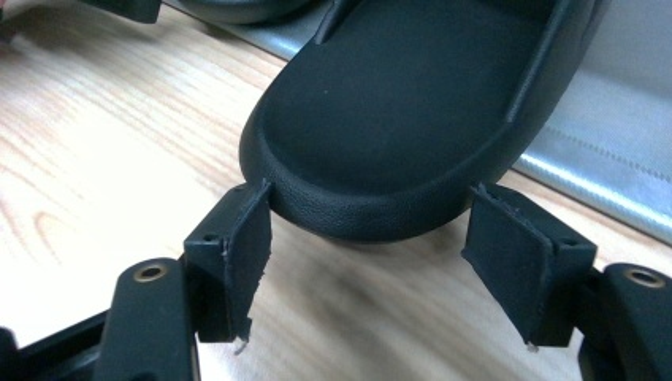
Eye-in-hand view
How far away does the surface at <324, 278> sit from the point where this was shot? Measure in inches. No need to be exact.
approx. 5 in
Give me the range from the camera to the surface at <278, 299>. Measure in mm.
approx. 122 mm
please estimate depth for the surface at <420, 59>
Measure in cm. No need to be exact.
approx. 14 cm
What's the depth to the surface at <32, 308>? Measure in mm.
approx. 122 mm
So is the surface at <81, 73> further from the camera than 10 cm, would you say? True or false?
true
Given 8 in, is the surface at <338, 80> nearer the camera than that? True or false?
true
